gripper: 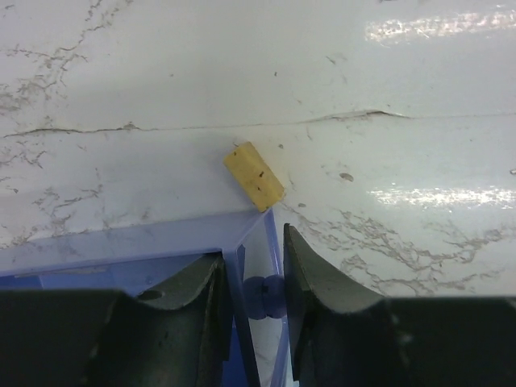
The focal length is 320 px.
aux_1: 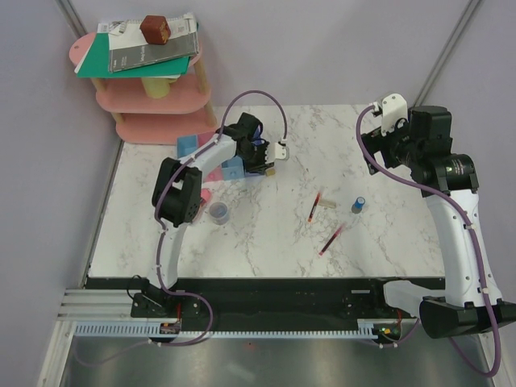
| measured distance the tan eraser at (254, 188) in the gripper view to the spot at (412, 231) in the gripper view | 8.6 centimeters. |
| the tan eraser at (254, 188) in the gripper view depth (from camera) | 15.6 centimeters. |
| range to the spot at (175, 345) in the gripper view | 5.5 centimeters. |
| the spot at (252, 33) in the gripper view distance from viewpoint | 15.2 centimeters. |
